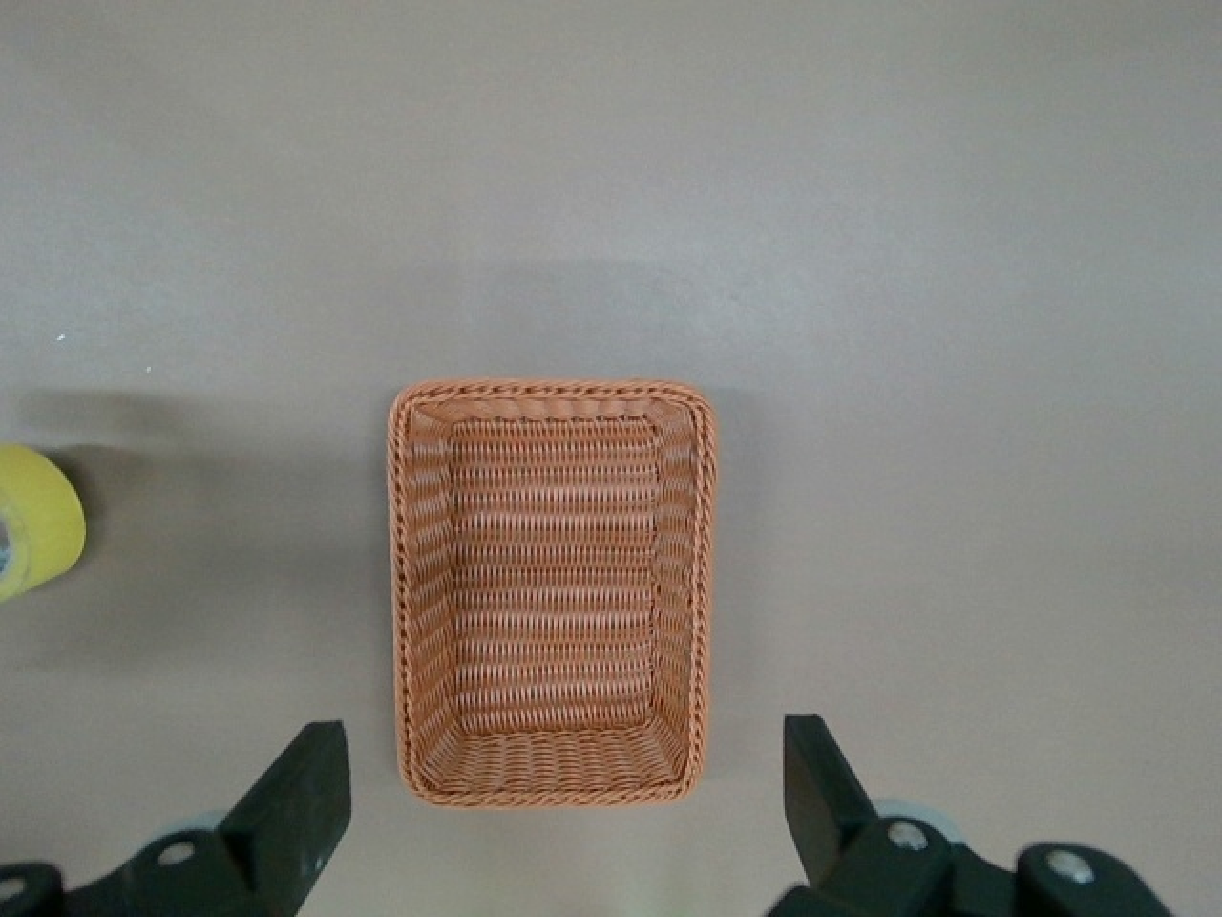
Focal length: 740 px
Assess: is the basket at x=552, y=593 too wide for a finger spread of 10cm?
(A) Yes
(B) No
(A) Yes
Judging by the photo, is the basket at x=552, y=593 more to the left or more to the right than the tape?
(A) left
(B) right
(B) right
